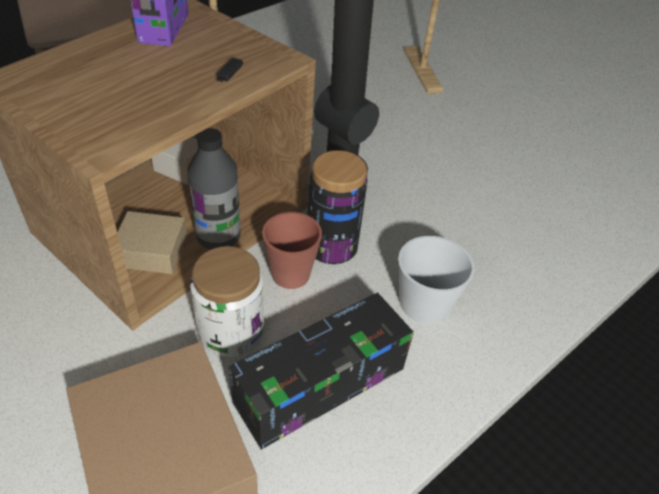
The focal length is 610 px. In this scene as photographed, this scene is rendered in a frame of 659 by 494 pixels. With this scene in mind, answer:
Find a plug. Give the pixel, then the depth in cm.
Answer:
(229, 70), 69.2 cm

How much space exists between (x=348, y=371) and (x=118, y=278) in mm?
273

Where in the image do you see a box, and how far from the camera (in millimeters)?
(319,369), 626 millimeters

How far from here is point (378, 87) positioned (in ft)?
3.778

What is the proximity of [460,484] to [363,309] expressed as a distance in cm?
97.2

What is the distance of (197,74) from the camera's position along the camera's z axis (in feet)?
2.288

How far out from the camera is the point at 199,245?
2.698 feet

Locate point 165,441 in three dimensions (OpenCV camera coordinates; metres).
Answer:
(-0.162, 0.192, 0.589)

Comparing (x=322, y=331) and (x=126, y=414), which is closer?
(x=126, y=414)

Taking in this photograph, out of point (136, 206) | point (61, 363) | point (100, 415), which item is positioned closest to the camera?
point (100, 415)

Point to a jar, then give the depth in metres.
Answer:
(337, 204), 0.745 metres

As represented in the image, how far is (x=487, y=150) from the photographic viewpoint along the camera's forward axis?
3.396ft

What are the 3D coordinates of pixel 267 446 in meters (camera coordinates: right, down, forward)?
(-0.066, 0.212, 0.643)

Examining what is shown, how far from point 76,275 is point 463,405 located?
20.20 inches

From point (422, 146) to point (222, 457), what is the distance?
2.093 ft

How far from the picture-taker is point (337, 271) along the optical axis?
0.825 meters

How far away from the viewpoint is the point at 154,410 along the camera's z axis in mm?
611

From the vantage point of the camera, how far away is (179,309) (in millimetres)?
762

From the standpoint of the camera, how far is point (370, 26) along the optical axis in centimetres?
75.4
